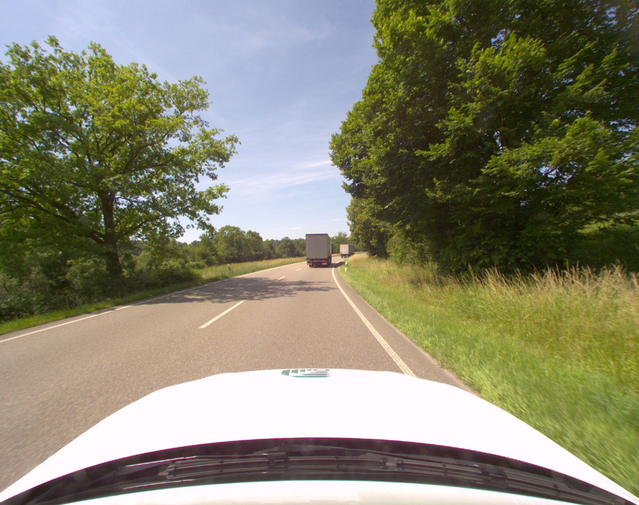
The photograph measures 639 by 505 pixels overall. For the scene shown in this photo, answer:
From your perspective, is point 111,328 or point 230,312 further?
point 230,312

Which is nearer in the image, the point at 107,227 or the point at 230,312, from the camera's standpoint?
the point at 230,312

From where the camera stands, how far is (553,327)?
18.5 ft

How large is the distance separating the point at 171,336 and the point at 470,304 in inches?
273

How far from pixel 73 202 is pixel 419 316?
56.9 feet

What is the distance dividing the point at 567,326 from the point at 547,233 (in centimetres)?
503

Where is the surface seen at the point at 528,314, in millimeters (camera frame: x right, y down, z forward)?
(3886, 1151, 5877)

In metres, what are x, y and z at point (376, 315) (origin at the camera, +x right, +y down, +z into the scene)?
(1.40, 1.57, 7.72)

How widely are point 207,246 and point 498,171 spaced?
74.7 m

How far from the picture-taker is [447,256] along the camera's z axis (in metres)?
12.6

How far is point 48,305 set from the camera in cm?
989

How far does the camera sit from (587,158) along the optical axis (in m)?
6.15

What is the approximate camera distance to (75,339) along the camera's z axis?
215 inches

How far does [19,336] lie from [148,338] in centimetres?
288

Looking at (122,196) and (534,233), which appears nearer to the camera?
(534,233)

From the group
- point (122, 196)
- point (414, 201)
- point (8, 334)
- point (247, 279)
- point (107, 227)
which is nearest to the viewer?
point (8, 334)

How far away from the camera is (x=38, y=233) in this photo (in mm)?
12070

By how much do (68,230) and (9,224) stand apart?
5.90 meters

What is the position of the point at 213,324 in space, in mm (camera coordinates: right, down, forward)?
(-2434, 1602, 6680)

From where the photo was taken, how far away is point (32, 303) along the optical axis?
927cm

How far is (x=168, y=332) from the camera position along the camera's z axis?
19.5 feet

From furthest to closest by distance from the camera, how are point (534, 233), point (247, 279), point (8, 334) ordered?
1. point (247, 279)
2. point (534, 233)
3. point (8, 334)

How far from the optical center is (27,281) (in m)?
37.4
